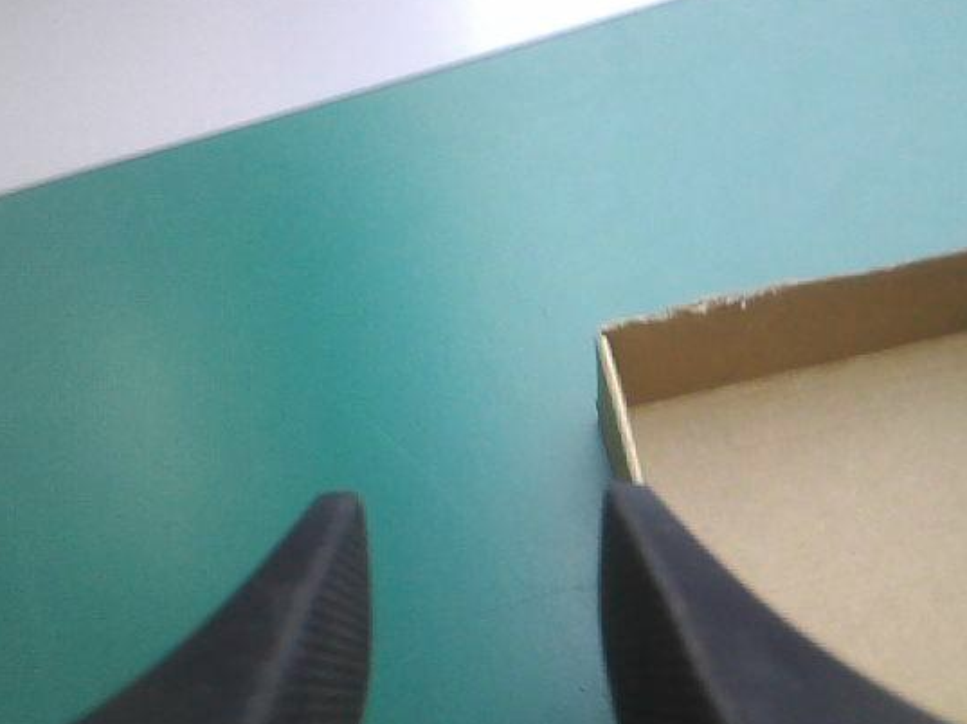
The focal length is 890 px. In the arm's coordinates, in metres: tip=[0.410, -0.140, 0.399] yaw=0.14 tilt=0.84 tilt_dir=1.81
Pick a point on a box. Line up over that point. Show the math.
Box: at (847, 433)
Spot straight below the gripper: (567, 705)
Offset right in the image ≈ 0.145 m
Offset up in the image ≈ 0.116 m
Image right, in the arm's axes = (cos(yaw), sin(yaw)) = (cos(0.14), sin(0.14)) = (0.990, 0.140)
Image up, in the arm's axes = (-sin(yaw), cos(yaw)) = (-0.140, 0.990)
Move = offset right · image right + offset up · image up = 0.145 · (0.990, 0.140) + 0.116 · (-0.140, 0.990) = (0.127, 0.135) m
Target = tip + move = (0.410, -0.140) + (0.127, 0.135) = (0.537, -0.005) m
Length of the move = √(0.127² + 0.135²) = 0.185 m
Lined up before moving (within 0.02 m)? 0.185 ≥ 0.02, so no
